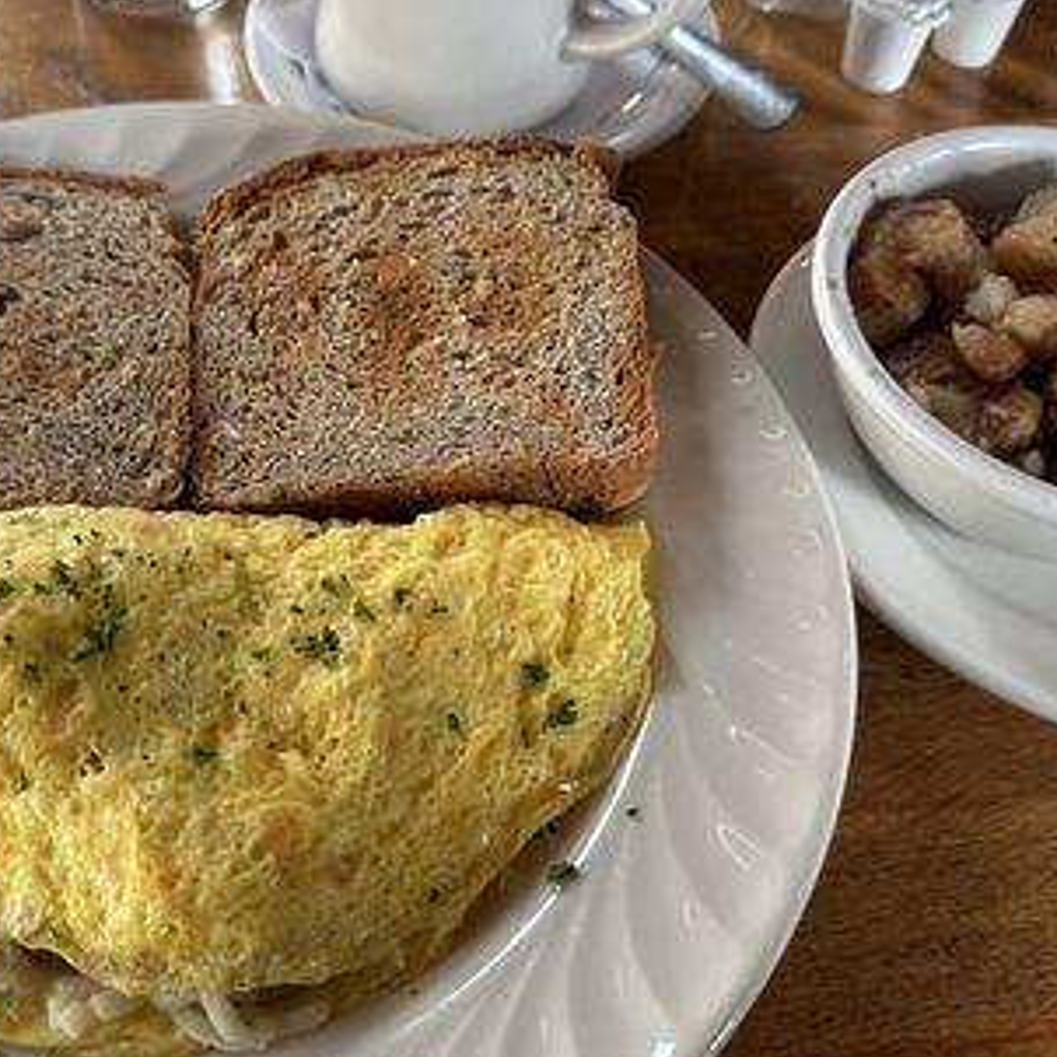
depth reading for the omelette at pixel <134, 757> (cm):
40.6
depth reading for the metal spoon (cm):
55.0
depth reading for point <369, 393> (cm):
47.5
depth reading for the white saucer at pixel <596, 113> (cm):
54.4
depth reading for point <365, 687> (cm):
41.8
